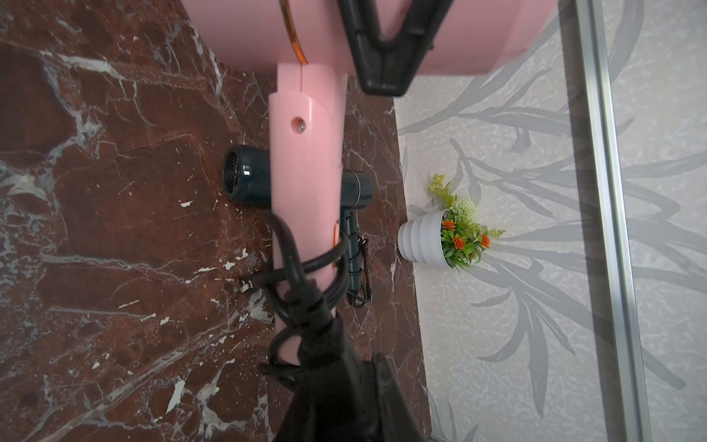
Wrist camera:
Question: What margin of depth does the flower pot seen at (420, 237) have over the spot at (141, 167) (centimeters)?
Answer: Looks like 31.0 cm.

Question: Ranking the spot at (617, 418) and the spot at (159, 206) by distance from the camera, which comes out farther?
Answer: The more distant is the spot at (617, 418).

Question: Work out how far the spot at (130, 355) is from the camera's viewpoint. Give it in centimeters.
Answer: It's 23.5 cm away.

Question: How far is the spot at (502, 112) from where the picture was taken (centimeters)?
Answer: Roughly 55.0 cm.

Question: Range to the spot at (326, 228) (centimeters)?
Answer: That's 11.2 cm.

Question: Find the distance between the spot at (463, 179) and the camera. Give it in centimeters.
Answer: The camera is 61.1 cm from the spot at (463, 179).

